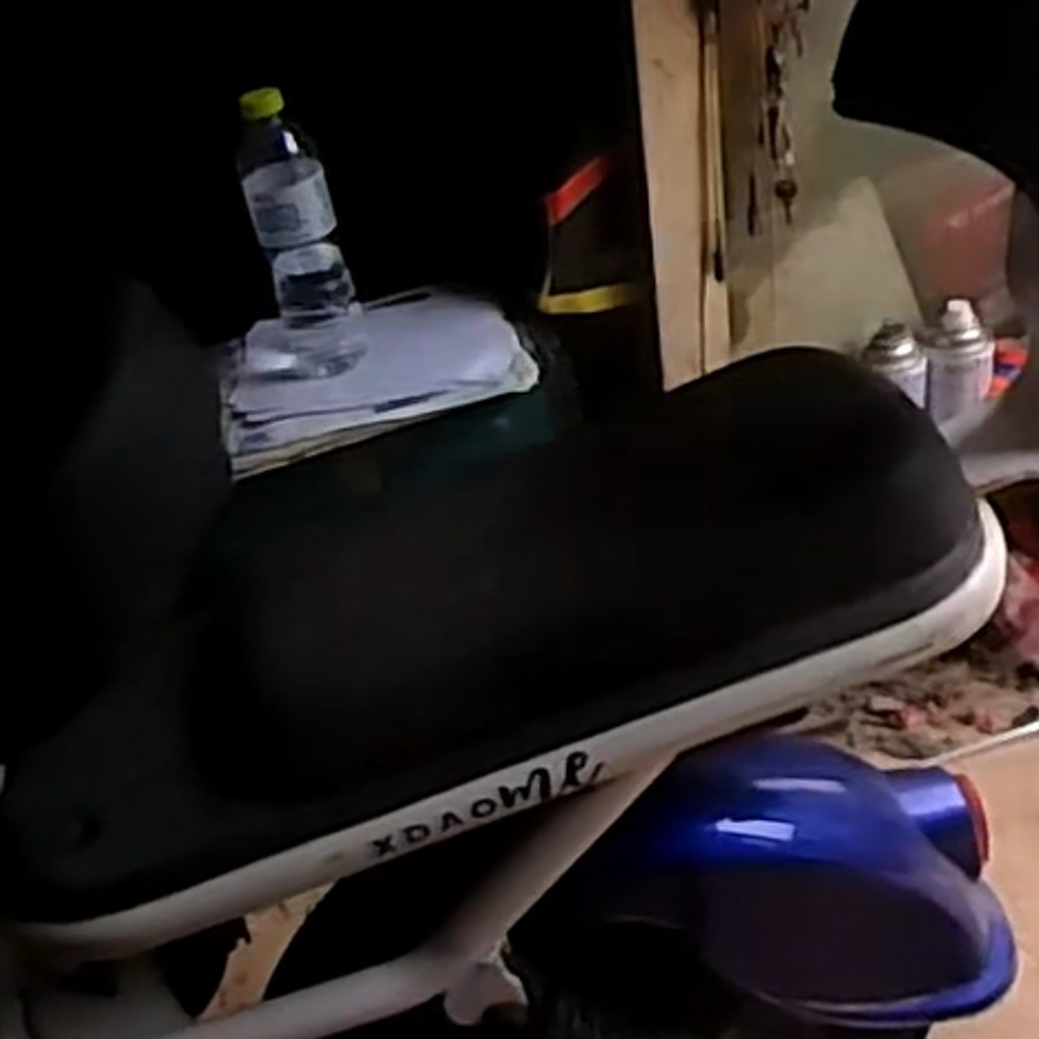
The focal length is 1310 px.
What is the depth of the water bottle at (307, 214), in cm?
102.6
